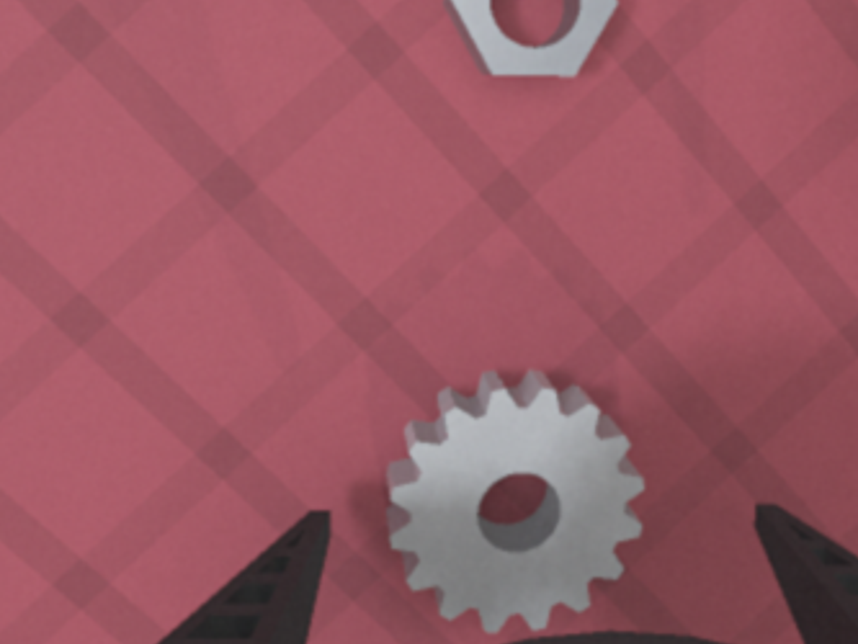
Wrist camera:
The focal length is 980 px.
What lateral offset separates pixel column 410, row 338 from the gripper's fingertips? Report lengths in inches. For pixel column 410, row 338: 1.0 in left.
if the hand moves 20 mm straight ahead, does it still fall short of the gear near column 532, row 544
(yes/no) No.
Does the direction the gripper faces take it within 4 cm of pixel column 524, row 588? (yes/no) Yes.
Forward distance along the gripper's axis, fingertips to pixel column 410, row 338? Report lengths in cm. About 1.7 cm.
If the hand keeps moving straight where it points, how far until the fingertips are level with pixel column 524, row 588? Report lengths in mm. 7 mm forward.
